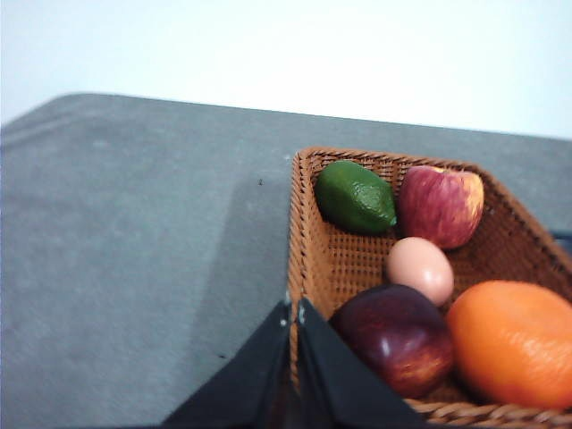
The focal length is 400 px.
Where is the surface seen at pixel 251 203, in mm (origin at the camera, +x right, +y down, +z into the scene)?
(-48, -11, 428)

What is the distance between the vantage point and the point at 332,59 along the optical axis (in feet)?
2.215

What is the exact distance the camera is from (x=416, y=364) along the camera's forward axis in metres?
0.198

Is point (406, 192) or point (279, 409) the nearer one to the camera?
point (279, 409)

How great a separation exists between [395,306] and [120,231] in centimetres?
25.9

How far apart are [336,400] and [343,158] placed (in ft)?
1.156

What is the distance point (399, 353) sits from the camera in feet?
0.648

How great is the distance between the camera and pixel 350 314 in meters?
0.219

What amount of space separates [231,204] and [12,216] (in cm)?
19.5

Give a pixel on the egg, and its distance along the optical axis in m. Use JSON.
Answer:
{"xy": [420, 269], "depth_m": 0.282}

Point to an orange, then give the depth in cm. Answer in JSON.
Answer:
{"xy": [515, 344], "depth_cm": 20.7}

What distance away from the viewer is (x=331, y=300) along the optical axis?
0.293 meters

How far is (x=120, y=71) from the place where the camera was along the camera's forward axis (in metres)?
0.676

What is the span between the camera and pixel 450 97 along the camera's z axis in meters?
0.713

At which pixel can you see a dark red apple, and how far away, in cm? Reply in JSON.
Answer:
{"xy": [397, 337], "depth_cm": 20.1}

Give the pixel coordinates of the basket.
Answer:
(314, 223)

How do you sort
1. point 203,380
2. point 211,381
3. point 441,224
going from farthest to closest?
point 441,224
point 203,380
point 211,381

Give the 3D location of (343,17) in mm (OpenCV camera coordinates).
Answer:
(73, -309, 642)

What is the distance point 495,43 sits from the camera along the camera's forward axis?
2.181 feet

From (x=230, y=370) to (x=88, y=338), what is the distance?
0.706 ft

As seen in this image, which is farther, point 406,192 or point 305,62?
point 305,62
